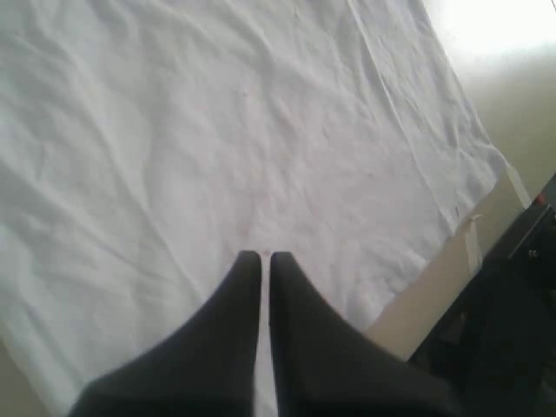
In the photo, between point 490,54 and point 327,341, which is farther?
point 490,54

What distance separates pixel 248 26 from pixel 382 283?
8.73 inches

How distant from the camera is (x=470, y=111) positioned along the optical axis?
44.2 centimetres

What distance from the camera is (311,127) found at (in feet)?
1.08

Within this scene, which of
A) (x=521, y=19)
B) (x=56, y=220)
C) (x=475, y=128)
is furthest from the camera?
(x=521, y=19)

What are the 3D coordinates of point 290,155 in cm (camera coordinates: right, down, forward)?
(1.1, -2.5, 31.4)

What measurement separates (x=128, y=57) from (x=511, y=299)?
40.0 centimetres

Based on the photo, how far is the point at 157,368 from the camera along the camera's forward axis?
2.65 inches

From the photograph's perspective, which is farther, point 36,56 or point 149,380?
point 36,56

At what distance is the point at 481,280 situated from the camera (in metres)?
0.41

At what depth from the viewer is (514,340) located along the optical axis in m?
0.41

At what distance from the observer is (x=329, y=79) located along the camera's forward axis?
349mm

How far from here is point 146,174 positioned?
0.26m

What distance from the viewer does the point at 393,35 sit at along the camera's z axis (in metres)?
0.40

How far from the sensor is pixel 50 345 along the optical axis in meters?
0.21

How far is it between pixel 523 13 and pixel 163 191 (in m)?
0.54

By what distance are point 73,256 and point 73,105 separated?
8.4 centimetres

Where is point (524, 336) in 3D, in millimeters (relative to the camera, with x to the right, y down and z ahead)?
(242, 144, 421)

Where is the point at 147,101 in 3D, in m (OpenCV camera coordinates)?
(-0.079, -0.054, 0.264)

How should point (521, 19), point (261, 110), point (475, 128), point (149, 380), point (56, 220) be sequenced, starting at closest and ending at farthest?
1. point (149, 380)
2. point (56, 220)
3. point (261, 110)
4. point (475, 128)
5. point (521, 19)

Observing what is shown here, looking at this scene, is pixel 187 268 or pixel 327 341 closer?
pixel 327 341

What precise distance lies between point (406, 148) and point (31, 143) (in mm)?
290

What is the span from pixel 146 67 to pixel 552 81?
535 mm
